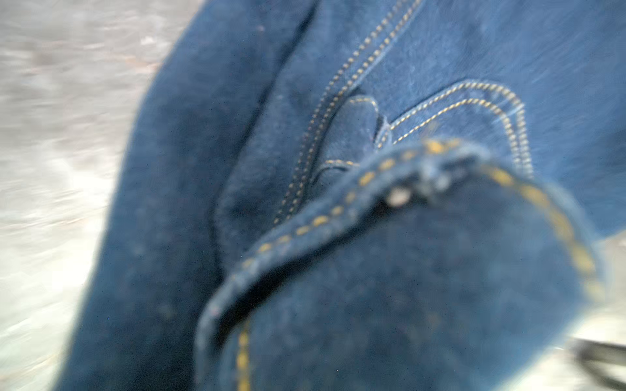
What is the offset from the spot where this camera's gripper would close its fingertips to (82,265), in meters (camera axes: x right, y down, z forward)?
(-0.127, -0.015, 0.026)

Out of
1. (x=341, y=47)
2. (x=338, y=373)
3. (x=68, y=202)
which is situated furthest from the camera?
(x=68, y=202)

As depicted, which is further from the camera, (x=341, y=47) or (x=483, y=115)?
(x=483, y=115)

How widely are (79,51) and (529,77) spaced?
0.219 metres

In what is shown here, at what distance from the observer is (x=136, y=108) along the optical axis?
4.18 inches

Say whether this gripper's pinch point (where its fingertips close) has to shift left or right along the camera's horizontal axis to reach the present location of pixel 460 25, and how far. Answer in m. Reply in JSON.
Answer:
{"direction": "right", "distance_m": 0.067}

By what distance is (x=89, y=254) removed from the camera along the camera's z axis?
120mm

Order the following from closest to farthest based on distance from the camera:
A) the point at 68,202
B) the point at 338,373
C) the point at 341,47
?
the point at 338,373
the point at 341,47
the point at 68,202

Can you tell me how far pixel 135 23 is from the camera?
0.098 m

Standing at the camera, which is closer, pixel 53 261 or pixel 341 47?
pixel 341 47

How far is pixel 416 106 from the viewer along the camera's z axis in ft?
0.355

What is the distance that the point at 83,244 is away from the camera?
0.118 meters

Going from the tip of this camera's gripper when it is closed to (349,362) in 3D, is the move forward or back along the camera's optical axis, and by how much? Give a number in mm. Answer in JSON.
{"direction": "back", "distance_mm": 55}

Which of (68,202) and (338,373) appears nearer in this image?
(338,373)

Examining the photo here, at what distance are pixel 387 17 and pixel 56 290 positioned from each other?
0.702ft

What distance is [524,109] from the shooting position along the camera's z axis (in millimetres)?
120

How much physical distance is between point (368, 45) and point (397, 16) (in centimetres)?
1.6

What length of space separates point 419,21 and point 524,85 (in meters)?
0.071

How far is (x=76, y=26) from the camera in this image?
3.77 inches

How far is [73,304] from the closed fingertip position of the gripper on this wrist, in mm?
141

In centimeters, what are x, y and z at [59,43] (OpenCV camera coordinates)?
(-11.1, -6.4, 9.6)

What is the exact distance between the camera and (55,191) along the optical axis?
0.362ft

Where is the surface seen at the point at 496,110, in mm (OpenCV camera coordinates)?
(101, -44, 119)

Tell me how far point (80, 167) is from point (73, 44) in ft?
0.172

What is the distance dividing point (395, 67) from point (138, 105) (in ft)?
0.401

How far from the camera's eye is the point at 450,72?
0.352 ft

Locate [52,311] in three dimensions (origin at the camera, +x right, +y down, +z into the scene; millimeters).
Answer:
(-149, 62, 125)
